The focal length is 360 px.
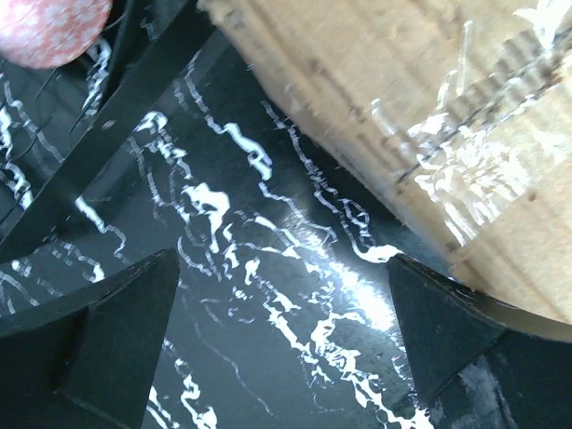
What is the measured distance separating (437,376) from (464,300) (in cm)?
2.7

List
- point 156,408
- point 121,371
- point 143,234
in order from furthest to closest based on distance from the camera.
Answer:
point 156,408 → point 143,234 → point 121,371

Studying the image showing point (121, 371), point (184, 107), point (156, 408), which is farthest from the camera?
point (156, 408)

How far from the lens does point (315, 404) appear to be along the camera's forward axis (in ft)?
1.014

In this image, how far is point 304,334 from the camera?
0.984ft

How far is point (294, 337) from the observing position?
0.990ft

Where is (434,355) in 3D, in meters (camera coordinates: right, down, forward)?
(0.043, 0.041, 0.105)

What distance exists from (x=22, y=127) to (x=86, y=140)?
12.6cm

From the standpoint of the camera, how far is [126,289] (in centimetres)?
10.1

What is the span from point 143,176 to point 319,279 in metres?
0.166

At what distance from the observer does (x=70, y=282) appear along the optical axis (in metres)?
0.326

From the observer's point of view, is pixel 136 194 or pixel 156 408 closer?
pixel 136 194

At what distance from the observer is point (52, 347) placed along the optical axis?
0.073m

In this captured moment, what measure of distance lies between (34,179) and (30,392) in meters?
0.307

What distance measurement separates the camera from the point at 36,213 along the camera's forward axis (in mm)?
252

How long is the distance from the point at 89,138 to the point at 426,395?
0.232m

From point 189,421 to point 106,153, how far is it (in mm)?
248

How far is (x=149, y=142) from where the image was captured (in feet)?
0.961

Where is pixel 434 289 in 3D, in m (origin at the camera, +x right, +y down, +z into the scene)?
(0.042, 0.022, 0.103)

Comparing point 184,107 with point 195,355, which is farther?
point 195,355

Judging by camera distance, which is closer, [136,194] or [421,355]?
[421,355]

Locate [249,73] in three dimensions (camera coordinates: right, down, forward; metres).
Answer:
(-0.028, -0.106, 0.272)

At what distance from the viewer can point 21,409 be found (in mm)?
66
